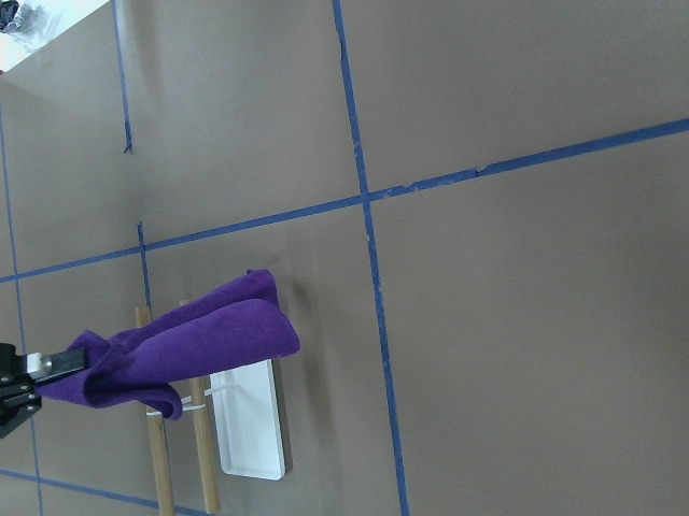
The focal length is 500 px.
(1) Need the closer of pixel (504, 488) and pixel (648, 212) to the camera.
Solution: pixel (648, 212)
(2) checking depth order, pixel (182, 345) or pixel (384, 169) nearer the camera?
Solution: pixel (182, 345)
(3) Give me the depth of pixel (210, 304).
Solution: 0.543 metres
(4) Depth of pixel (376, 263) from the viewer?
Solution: 0.555 metres
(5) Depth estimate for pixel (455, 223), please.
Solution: 0.505 metres
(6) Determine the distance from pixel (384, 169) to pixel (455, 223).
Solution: 0.101 metres
